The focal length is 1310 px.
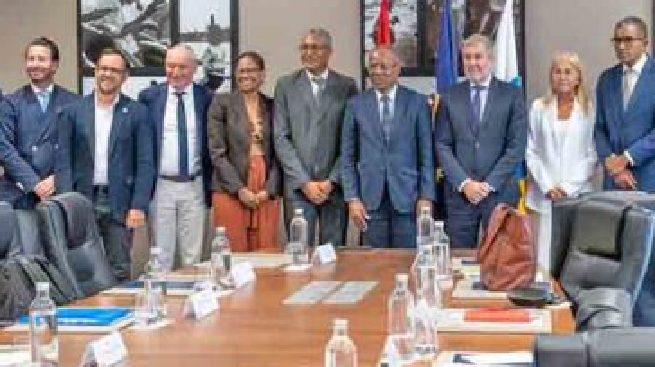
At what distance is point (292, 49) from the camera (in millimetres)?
8687

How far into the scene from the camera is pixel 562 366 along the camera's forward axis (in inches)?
87.6

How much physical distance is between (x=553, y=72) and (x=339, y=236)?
1.49 meters

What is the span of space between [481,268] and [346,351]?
1.71 meters

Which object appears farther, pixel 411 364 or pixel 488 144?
pixel 488 144

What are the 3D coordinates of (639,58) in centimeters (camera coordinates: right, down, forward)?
(175, -70, 725)

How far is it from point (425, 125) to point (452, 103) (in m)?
0.20

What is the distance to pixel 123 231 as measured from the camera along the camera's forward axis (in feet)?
24.1

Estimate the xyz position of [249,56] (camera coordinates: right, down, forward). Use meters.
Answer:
(-0.44, -0.72, 7.54)

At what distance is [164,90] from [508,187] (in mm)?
2026

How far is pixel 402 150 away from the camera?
6.98 metres

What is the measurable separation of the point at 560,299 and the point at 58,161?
380cm

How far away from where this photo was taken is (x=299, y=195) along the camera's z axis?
7189mm

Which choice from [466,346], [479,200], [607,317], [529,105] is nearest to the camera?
[607,317]

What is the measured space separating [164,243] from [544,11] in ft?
9.44

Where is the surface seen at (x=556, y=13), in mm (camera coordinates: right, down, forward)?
(1476, -1097, 8358)

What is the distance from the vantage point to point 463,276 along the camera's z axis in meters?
4.71

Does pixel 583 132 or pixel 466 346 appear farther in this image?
pixel 583 132

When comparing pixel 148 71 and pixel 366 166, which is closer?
pixel 366 166

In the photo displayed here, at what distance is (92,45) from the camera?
352 inches

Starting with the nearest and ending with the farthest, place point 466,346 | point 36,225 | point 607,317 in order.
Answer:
point 607,317
point 466,346
point 36,225

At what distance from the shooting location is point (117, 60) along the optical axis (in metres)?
7.35

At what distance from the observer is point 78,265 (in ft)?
16.2
